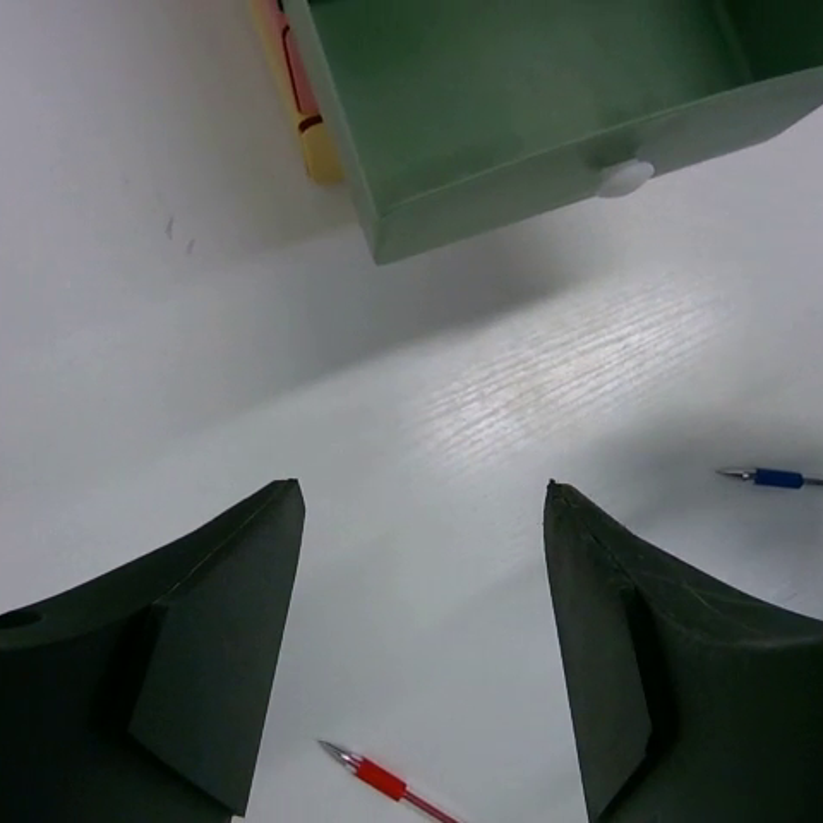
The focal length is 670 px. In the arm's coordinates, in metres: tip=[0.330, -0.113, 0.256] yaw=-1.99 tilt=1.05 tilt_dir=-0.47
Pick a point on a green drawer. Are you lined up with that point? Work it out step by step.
Green drawer: pixel (480, 115)
Where the gripper would land if lowered vertically: (396, 519)
Error right in the picture: about 0.030 m
Error up in the picture: about 0.157 m
Picture right, in the arm's axes = (cos(yaw), sin(yaw)) = (cos(-1.99), sin(-1.99)) = (-0.407, -0.913)
Picture up, in the arm's axes = (-sin(yaw), cos(yaw)) = (0.913, -0.407)
Move = error right * picture right + error up * picture up = 0.030 * (-0.407, -0.913) + 0.157 * (0.913, -0.407) = (0.131, -0.091) m
Target = tip + move = (0.330, -0.113) + (0.131, -0.091) = (0.461, -0.204) m
Length of the move = sqrt(0.131^2 + (-0.091)^2) = 0.160 m
Lined up (within 0.02 m)? 0.160 >= 0.02, so no
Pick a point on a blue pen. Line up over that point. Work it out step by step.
Blue pen: pixel (774, 479)
Where the gripper would land if lowered vertically: (396, 519)
Error right in the picture: about 0.235 m
Error up in the picture: about 0.024 m
Picture right, in the arm's axes = (cos(yaw), sin(yaw)) = (cos(-1.99), sin(-1.99)) = (-0.407, -0.913)
Picture up, in the arm's axes = (-sin(yaw), cos(yaw)) = (0.913, -0.407)
Move = error right * picture right + error up * picture up = 0.235 * (-0.407, -0.913) + 0.024 * (0.913, -0.407) = (-0.074, -0.224) m
Target = tip + move = (0.330, -0.113) + (-0.074, -0.224) = (0.256, -0.337) m
Length of the move = sqrt((-0.074)^2 + (-0.224)^2) = 0.236 m
Lined up already (within 0.02 m)? 0.236 >= 0.02, so no
